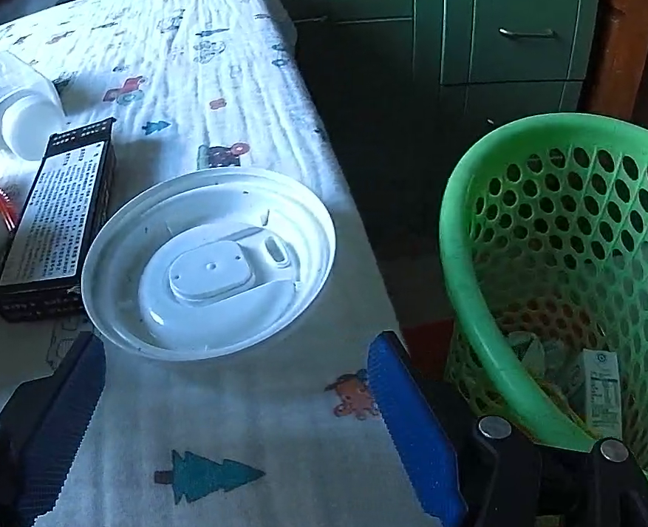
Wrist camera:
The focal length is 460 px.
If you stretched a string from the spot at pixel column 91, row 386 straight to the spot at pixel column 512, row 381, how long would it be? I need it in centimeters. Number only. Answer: 14.2
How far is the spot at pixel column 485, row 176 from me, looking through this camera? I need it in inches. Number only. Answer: 10.0
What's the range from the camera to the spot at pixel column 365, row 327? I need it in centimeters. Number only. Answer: 15.9
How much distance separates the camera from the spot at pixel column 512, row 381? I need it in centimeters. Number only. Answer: 15.9
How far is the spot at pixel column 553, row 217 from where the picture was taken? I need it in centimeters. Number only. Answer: 32.6
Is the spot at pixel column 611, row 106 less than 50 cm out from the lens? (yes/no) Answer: no
